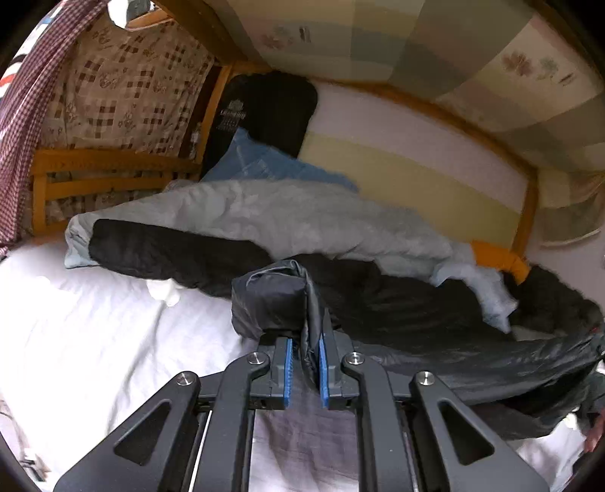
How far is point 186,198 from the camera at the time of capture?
0.624 meters

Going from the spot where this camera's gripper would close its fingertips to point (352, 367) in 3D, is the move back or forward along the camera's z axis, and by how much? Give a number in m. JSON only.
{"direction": "back", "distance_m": 0.057}

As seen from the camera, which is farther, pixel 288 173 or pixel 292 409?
pixel 288 173

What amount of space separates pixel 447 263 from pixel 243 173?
963mm

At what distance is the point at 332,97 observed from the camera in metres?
1.028

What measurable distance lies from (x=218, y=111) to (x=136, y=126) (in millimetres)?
534

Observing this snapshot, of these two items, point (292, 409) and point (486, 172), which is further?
point (486, 172)

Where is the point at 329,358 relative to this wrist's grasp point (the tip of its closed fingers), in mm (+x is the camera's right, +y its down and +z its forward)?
(11, 5, -49)

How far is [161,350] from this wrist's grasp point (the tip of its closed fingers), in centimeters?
28.0

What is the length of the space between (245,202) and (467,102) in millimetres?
1018

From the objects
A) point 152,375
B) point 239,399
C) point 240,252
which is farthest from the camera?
point 240,252

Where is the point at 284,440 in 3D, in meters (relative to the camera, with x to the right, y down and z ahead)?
(-0.020, 0.224, 0.211)

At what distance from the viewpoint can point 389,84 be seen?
849 millimetres

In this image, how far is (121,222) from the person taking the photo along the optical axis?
0.456 m

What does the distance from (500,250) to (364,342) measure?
3.747ft

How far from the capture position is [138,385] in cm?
20.5

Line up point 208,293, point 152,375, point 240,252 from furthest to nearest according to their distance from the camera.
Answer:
point 240,252, point 208,293, point 152,375

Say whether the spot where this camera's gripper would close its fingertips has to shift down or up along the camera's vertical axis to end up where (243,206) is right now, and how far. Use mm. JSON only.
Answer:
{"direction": "up", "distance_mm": 189}

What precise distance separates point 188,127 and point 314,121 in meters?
0.672

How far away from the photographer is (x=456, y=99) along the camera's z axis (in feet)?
2.215

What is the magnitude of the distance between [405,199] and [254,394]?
1240mm

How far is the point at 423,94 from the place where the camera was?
80.1 cm

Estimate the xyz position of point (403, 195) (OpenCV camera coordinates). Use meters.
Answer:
(0.540, -0.303, 1.116)

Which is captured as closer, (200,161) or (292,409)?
(292,409)

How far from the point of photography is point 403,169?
108.5 cm

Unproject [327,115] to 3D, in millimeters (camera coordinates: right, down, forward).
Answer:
(140, -722, 1066)

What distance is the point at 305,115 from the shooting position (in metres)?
1.038
